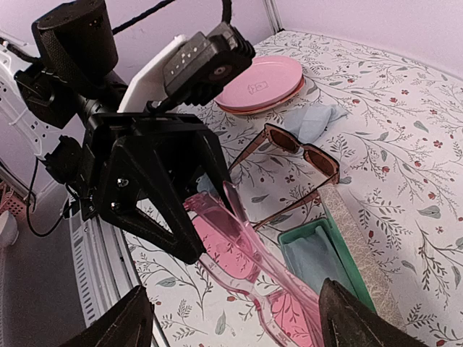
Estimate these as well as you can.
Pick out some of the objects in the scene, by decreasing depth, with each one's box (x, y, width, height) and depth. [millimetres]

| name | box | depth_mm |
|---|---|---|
| gray cloth | [284, 103, 64, 41] | 386 |
| brown sunglasses | [229, 124, 110, 106] | 309 |
| gray cloth | [281, 226, 74, 68] | 259 |

